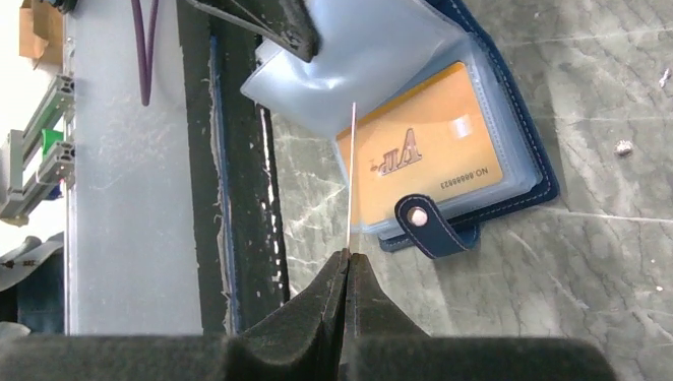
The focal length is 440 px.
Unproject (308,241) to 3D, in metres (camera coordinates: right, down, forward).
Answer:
(-0.019, 0.035, 0.305)

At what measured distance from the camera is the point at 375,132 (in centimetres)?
22.5

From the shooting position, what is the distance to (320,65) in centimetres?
19.8

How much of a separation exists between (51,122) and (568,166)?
91.4 centimetres

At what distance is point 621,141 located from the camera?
0.560 feet

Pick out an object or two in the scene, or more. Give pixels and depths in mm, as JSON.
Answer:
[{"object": "holder", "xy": [537, 175], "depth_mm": 182}]

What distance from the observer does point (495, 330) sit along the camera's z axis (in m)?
0.20

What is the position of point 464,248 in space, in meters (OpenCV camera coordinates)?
(0.059, 0.027, 0.201)

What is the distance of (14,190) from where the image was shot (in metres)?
0.90

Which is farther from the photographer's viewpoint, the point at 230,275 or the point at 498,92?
the point at 230,275

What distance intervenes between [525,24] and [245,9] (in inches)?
5.17

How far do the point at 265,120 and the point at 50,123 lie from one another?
0.68 metres

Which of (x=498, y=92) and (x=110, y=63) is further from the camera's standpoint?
(x=110, y=63)

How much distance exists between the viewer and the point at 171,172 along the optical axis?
464mm

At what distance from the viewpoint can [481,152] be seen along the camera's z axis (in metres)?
0.18

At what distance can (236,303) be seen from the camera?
1.172 ft

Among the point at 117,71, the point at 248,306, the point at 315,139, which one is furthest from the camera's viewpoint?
the point at 117,71

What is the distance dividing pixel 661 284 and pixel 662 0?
110mm
